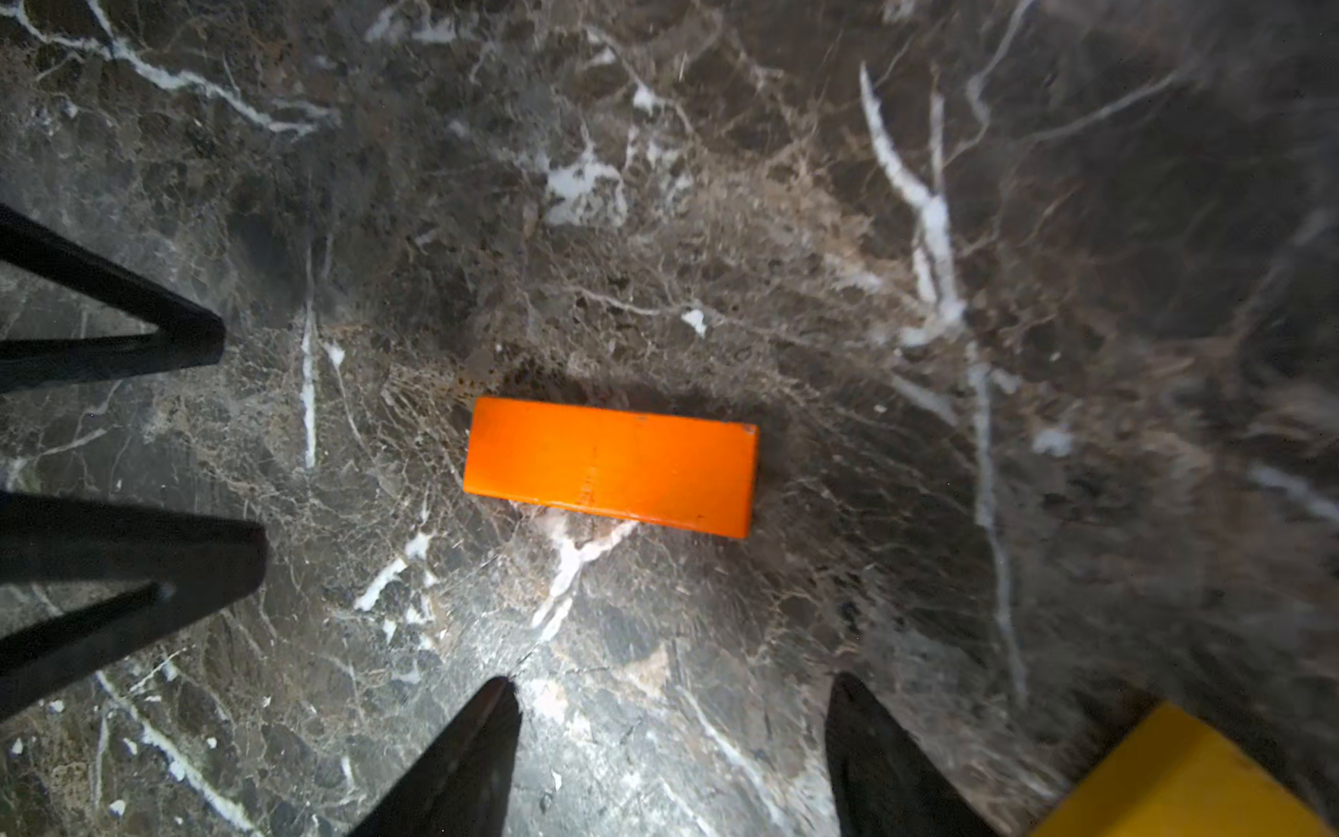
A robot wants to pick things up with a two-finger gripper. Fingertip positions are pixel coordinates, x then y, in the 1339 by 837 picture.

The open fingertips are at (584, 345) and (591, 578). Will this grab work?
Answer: Yes

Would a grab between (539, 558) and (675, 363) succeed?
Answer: Yes

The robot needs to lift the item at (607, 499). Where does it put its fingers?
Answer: [[601, 550], [621, 375]]

